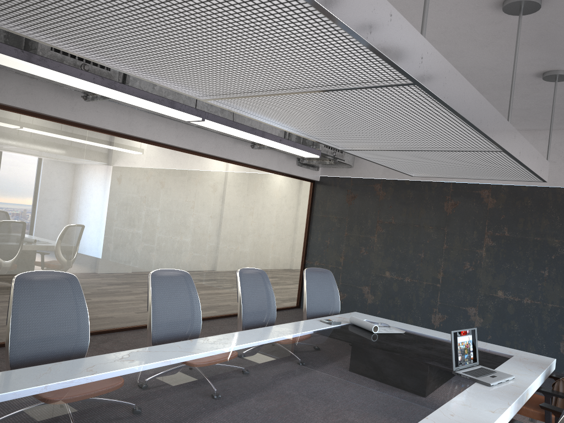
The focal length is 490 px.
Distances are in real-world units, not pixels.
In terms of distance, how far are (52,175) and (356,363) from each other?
3.88m

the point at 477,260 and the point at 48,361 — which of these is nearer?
the point at 48,361

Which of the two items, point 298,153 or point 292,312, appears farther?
point 292,312

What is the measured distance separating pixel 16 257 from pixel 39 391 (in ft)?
11.0

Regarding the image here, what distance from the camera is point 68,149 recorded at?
541cm

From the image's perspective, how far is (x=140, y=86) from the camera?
4.83 metres

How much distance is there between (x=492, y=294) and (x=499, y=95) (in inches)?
123

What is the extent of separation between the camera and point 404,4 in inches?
144

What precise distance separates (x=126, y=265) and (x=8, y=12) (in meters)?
4.59

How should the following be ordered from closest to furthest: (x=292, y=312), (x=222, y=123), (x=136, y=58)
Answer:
1. (x=136, y=58)
2. (x=222, y=123)
3. (x=292, y=312)

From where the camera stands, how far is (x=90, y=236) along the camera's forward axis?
5.71 m

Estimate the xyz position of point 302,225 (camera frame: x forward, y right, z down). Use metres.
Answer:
(9.15, 0.38, 0.26)

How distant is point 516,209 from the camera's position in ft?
23.5

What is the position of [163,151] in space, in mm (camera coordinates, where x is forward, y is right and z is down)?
(6457, -1562, -797)

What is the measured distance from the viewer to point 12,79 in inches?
188

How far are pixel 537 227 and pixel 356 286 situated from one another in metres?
3.05

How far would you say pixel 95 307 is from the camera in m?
5.84

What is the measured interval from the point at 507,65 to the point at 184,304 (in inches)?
145

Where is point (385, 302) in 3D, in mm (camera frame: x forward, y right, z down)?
(8264, 1747, 1542)

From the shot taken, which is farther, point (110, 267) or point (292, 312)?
point (292, 312)

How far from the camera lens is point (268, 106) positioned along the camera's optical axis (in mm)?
2954

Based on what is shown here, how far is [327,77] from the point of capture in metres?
2.25

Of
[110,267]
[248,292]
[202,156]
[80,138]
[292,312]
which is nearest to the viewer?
[248,292]
